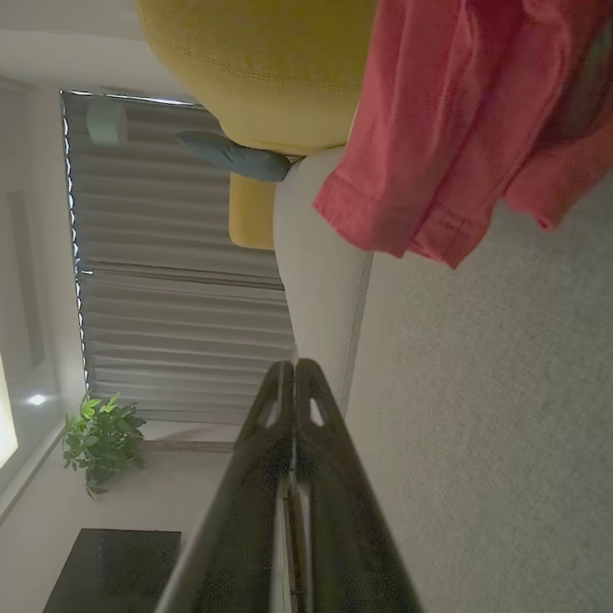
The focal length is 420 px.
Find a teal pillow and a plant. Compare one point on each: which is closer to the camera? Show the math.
Teal pillow: pixel (261, 164), depth ~ 179.4 cm
Plant: pixel (103, 435), depth ~ 359.1 cm
Compare the depths: 179.4 < 359.1
Closer to the camera: teal pillow
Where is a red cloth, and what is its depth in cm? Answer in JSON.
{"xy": [455, 146], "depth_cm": 13.2}
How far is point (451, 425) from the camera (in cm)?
23.2
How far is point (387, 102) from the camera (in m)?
0.17
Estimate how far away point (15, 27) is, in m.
1.52
